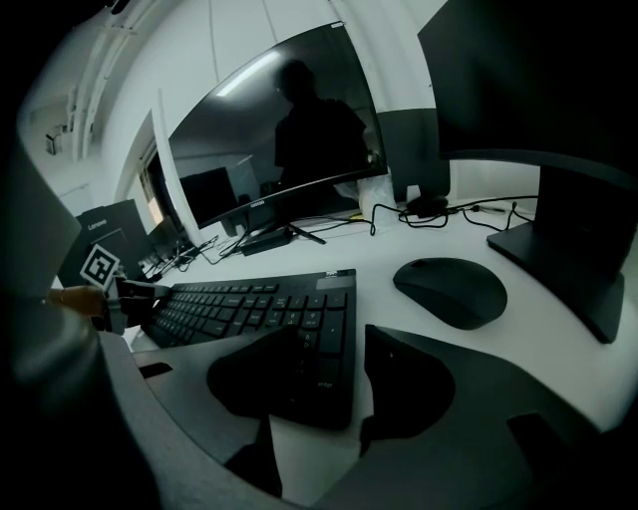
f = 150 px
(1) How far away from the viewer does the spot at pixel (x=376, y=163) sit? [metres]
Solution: 0.255 metres
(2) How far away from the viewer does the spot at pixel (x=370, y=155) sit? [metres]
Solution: 0.250 metres
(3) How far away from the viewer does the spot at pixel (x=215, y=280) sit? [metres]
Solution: 0.298 metres
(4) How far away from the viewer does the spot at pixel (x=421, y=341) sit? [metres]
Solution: 0.060 metres
